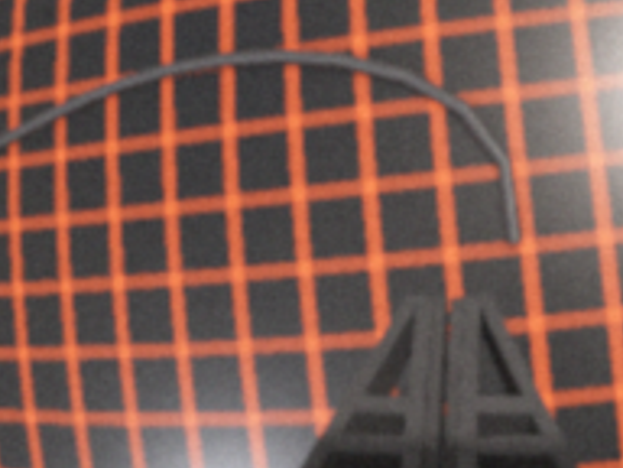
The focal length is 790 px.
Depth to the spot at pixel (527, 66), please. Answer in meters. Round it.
0.20 meters
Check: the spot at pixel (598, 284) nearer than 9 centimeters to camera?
no
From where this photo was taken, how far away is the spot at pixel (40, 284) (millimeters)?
243 millimeters
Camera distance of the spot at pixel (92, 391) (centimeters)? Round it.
24 centimeters
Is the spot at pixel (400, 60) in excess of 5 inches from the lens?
yes
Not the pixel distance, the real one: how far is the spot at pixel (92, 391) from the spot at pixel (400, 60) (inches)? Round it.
5 inches
